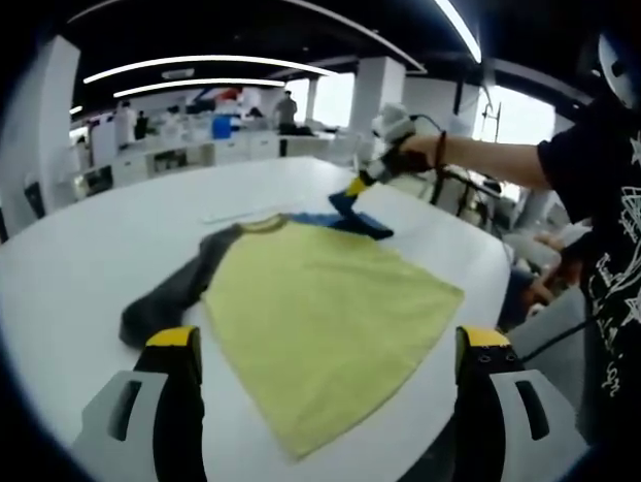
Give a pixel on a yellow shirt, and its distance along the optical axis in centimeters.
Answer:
(319, 304), 30.7 centimeters

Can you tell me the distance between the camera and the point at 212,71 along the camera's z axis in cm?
429.0

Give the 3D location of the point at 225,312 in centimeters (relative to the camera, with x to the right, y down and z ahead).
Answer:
(-13.1, 9.8, 27.0)

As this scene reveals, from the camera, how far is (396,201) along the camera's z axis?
2.410ft

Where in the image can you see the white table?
(111,243)

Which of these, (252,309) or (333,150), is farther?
(333,150)

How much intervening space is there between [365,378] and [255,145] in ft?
8.310

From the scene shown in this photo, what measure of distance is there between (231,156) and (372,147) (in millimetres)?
2680

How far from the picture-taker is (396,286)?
0.355m

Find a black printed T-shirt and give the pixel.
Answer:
(607, 253)

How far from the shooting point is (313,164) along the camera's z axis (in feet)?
3.587

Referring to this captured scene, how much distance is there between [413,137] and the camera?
1.080 feet

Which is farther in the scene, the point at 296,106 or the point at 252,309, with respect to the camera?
the point at 296,106

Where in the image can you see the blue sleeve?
(348, 220)

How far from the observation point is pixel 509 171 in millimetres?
247

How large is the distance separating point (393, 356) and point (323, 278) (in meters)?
0.170

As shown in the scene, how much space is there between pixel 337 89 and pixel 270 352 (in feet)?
20.371

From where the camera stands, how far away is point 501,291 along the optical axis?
348 mm

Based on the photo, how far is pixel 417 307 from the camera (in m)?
0.315

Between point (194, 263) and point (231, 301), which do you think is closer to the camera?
point (231, 301)

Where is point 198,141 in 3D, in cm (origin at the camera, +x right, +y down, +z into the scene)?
(-129.2, -102.9, 187.4)
